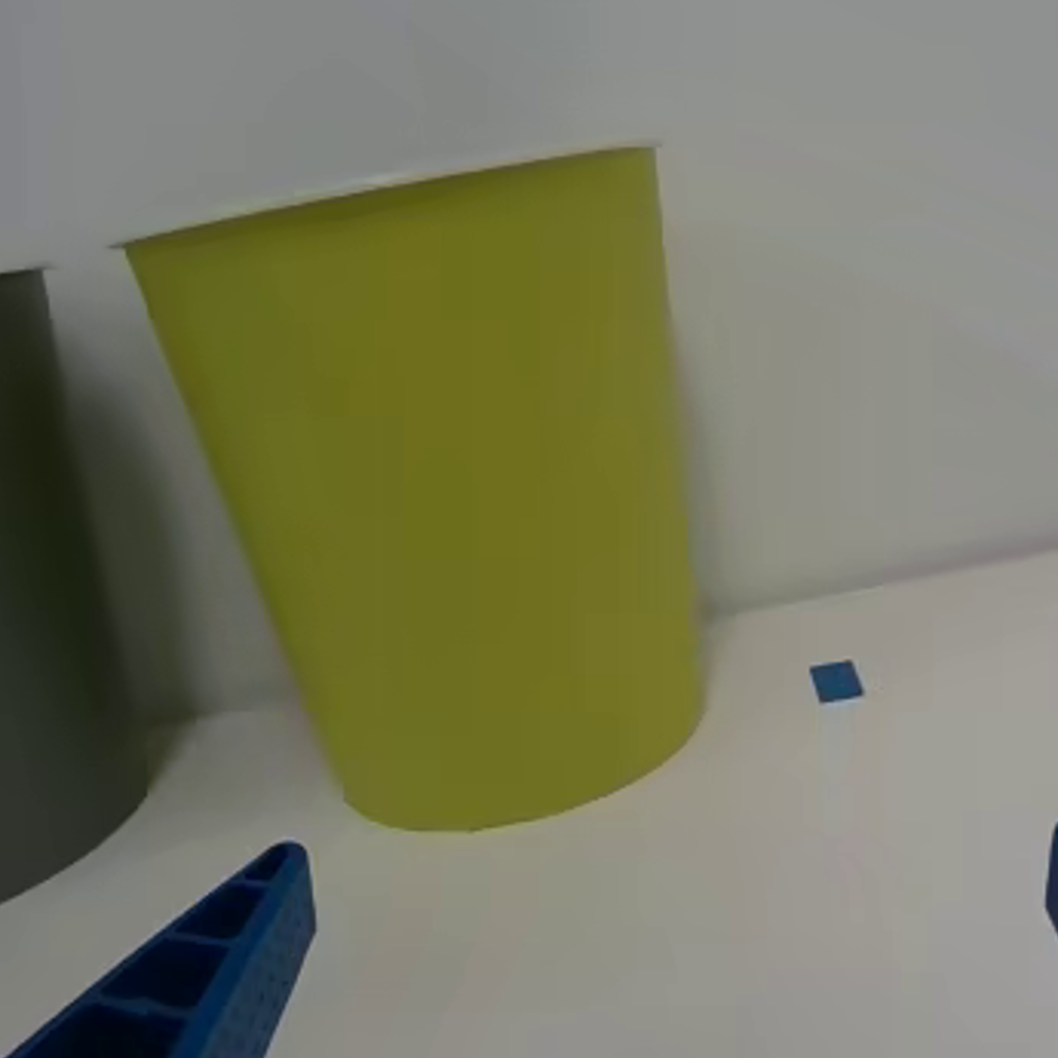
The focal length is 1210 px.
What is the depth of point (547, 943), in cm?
37.2
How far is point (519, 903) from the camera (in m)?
0.40
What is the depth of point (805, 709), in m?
0.50
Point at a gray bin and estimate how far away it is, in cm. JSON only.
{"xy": [10, 605], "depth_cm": 44.8}
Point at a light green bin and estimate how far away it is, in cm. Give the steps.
Pixel: (446, 486)
Opposite edges: (387, 187), (507, 823)
Apparent size = √((507 − 387)² + (823 − 187)²) = 647 px
Physical size ≈ 23.2 cm
Depth = focal length × physical size / apparent size = 1210 × 23.2 / 647 = 43.4 cm
